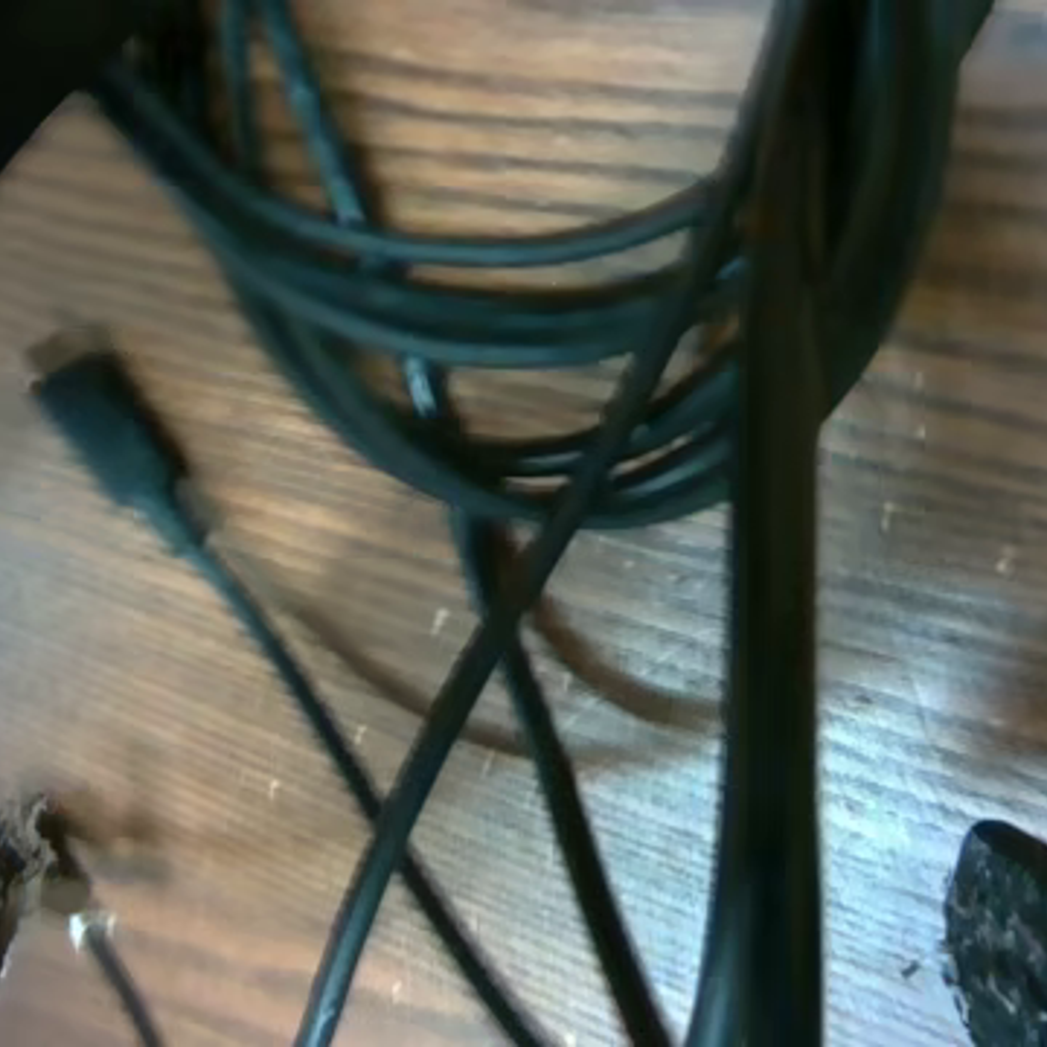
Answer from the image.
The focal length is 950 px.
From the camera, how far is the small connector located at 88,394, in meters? 0.151 meters
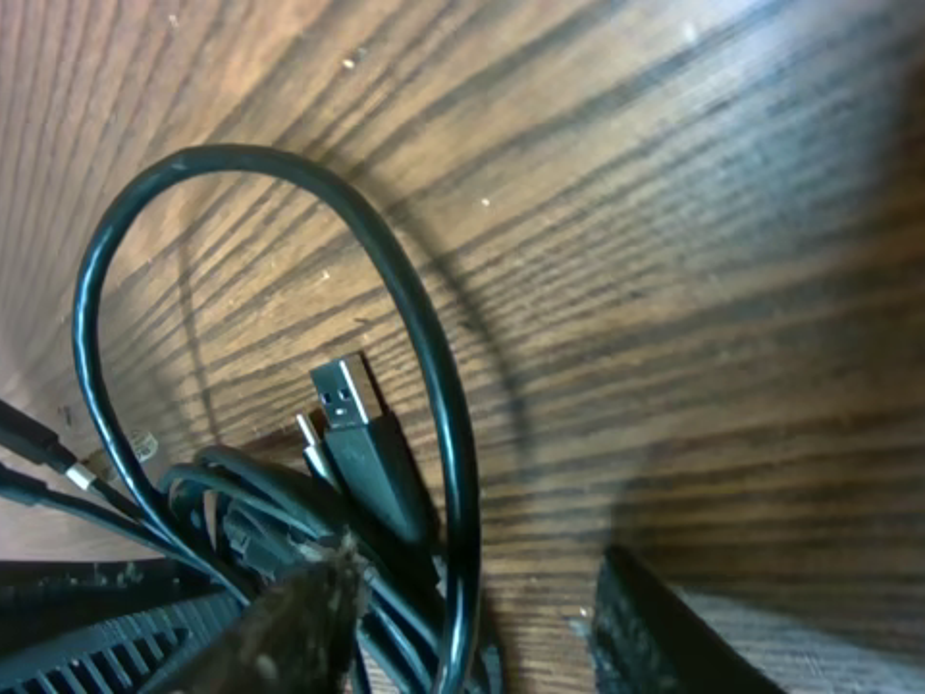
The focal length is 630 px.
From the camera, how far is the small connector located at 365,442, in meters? 0.120 meters
